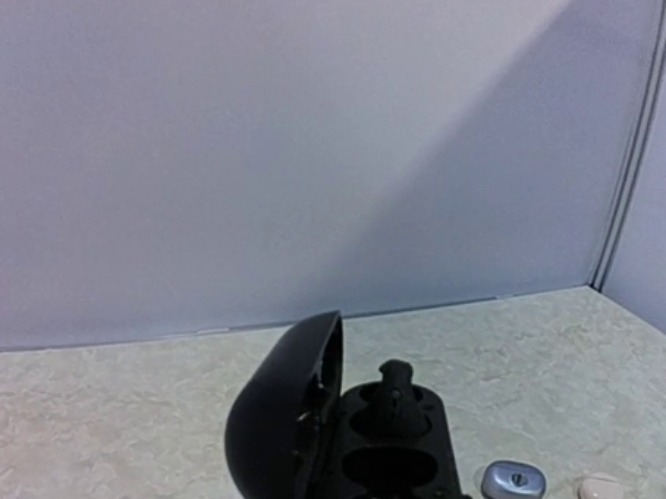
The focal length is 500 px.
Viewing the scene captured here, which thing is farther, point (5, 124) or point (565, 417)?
point (565, 417)

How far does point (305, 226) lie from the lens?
0.662m

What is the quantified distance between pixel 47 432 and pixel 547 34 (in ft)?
2.818

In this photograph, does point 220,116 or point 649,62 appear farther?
point 649,62

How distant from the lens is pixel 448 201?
2.433 ft

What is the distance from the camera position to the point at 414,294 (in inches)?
31.01

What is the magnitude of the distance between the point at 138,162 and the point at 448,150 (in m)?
0.427

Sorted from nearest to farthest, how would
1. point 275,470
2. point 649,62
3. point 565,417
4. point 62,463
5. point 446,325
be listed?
point 275,470 → point 62,463 → point 565,417 → point 446,325 → point 649,62

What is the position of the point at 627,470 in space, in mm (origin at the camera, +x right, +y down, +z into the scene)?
(327, 251, 456)

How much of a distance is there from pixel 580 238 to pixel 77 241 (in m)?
0.885

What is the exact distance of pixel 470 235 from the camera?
789 mm

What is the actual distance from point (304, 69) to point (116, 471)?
0.481 m

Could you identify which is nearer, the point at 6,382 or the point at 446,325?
the point at 6,382

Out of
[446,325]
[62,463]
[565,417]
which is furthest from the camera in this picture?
[446,325]

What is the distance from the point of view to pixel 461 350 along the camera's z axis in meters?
0.672

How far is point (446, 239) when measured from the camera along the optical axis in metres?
0.770

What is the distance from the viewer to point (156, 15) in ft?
1.583

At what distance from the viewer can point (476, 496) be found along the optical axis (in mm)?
422

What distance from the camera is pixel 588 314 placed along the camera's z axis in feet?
2.697

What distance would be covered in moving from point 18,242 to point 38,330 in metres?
0.120

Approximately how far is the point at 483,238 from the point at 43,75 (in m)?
0.683

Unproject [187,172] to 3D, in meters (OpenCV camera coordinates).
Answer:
(-0.173, -0.090, 0.569)

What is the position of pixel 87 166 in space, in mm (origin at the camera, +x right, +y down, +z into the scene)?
(-279, -93, 516)
